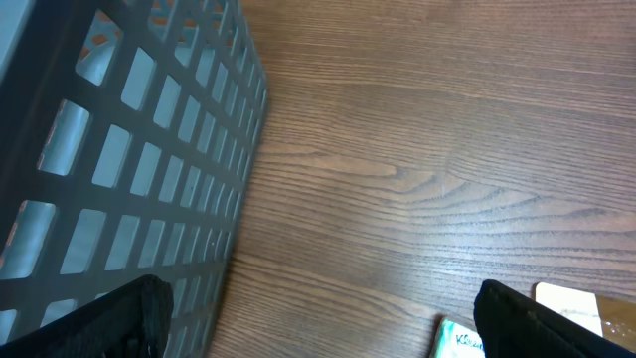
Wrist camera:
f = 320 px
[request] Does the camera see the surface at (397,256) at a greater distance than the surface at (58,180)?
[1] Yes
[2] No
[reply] [1] Yes
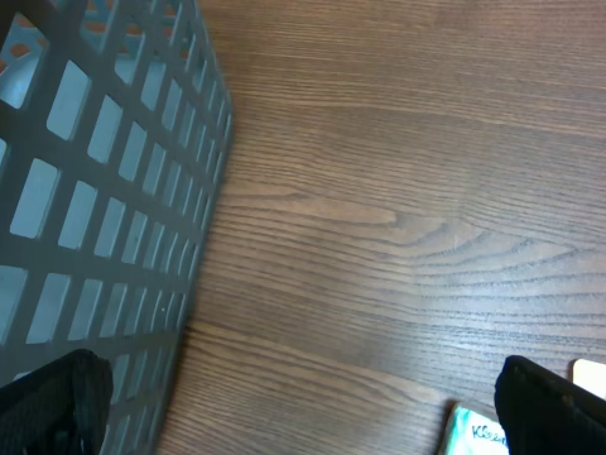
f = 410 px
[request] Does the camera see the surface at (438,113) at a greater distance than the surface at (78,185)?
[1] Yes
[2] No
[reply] [1] Yes
